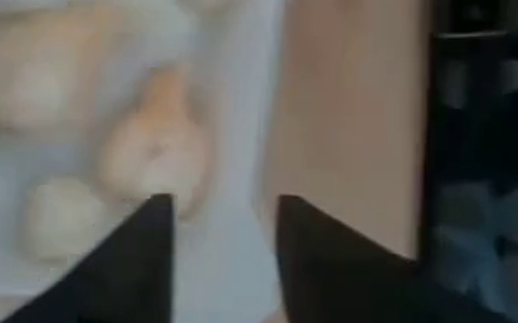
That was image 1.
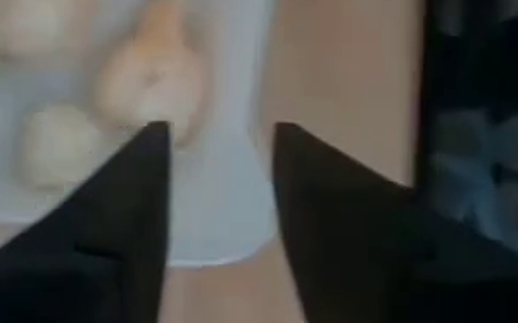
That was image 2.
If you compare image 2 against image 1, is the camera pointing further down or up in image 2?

down

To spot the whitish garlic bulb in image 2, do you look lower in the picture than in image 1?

no

